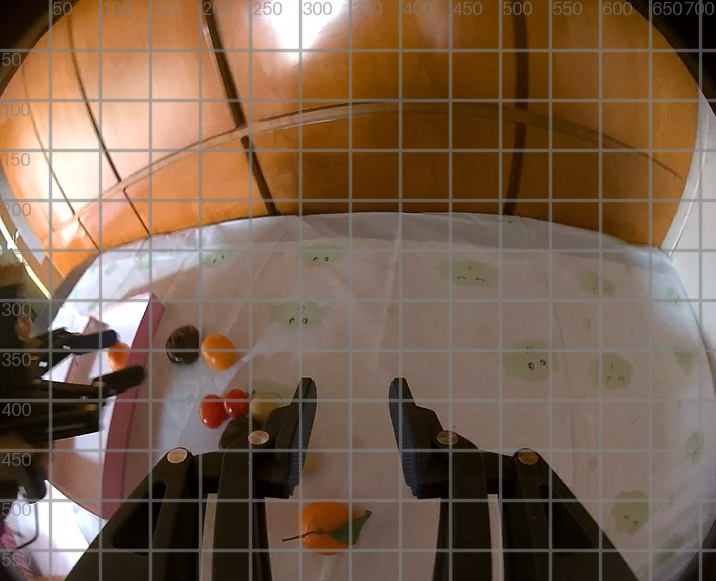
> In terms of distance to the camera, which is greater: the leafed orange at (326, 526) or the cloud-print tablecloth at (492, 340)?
cloud-print tablecloth
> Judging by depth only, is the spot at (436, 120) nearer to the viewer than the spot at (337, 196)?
Yes
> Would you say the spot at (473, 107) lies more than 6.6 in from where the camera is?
Yes
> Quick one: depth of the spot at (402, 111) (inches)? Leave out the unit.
10.6
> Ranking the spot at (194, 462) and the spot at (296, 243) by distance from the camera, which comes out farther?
spot at (296, 243)
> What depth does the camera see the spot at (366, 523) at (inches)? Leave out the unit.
6.0
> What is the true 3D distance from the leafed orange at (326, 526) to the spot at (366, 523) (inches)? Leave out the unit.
1.6
